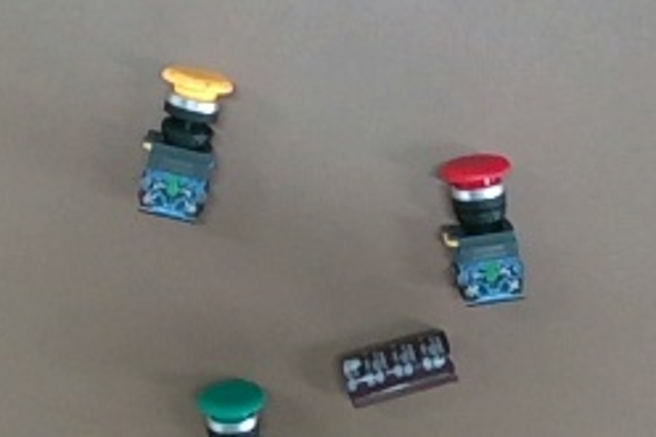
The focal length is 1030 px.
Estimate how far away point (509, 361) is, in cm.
59.5
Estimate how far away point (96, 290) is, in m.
0.595
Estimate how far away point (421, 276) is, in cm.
58.9
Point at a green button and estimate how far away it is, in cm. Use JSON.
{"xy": [231, 401], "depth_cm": 57.9}
